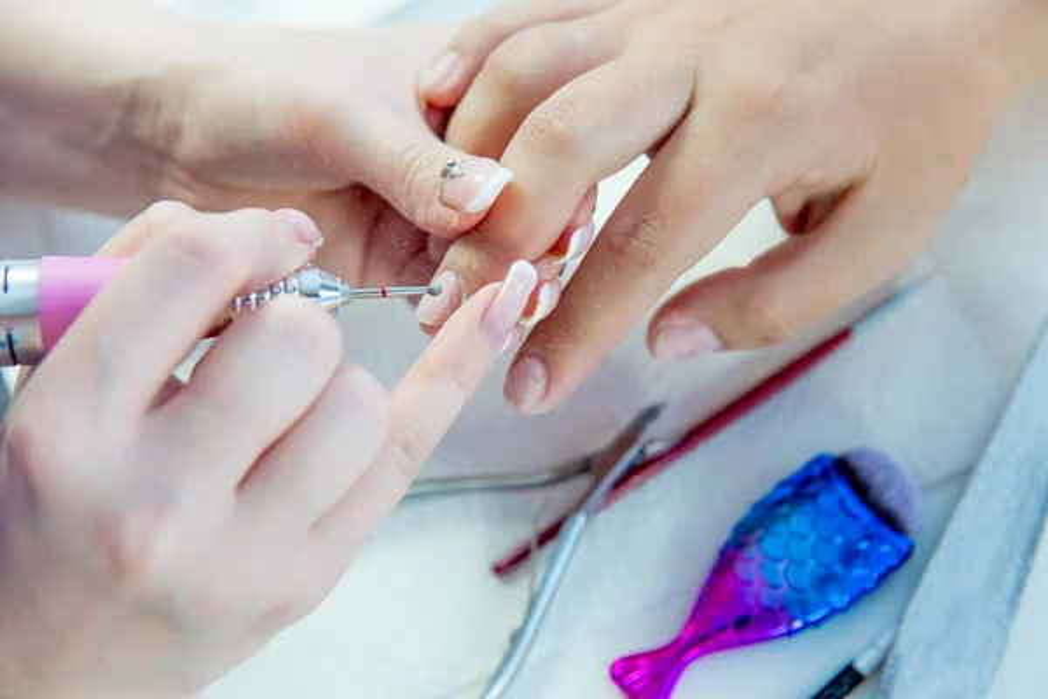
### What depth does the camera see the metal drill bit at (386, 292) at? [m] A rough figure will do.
0.34 m.

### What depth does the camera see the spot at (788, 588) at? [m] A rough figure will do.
0.42 m.

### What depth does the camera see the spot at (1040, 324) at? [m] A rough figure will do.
0.45 m.

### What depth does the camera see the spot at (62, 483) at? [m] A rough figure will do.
0.29 m.

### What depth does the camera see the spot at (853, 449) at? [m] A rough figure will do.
0.44 m.

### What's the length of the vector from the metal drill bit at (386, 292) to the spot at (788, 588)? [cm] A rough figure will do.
16 cm.

